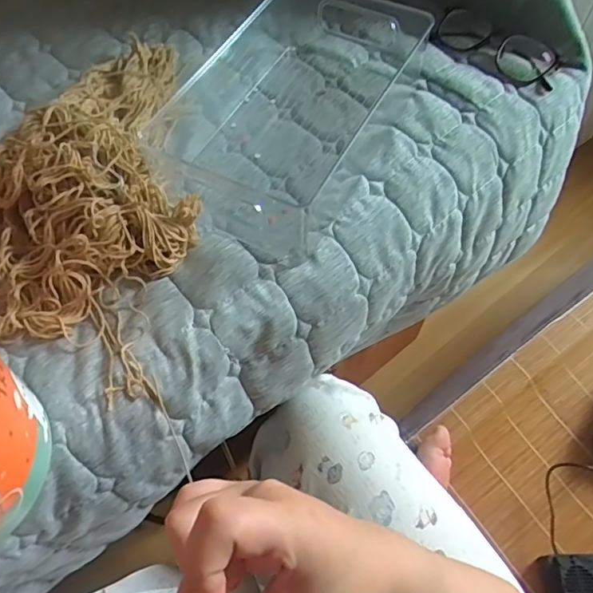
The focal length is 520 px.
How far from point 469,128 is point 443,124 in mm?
26

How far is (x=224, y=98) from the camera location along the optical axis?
52.0 cm

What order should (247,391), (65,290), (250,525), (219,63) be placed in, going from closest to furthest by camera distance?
(250,525) → (65,290) → (247,391) → (219,63)

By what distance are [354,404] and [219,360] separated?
0.636 feet

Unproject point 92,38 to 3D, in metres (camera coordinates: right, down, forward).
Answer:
(-0.221, -0.278, 0.565)

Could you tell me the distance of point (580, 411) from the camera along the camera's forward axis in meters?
0.72

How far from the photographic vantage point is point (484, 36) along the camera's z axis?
55.9 centimetres

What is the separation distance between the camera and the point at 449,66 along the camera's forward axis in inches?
21.43

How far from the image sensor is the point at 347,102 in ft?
1.71

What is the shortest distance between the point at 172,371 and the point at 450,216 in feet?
0.94

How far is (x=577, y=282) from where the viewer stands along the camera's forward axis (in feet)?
2.53

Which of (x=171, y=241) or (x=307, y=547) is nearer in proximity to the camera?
(x=307, y=547)

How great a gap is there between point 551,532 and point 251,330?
0.50 meters

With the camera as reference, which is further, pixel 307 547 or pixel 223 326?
pixel 223 326

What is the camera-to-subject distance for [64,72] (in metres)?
0.54

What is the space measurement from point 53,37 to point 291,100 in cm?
27.8

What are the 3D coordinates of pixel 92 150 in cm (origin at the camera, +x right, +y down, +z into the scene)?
(-16.1, -11.5, 41.2)

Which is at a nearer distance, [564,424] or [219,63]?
[219,63]

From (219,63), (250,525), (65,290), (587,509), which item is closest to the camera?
(250,525)

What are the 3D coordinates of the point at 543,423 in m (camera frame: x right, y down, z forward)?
(0.337, 0.173, 0.721)

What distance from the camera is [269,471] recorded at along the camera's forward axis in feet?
1.80

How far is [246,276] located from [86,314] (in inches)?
4.99

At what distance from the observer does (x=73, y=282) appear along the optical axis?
0.40m
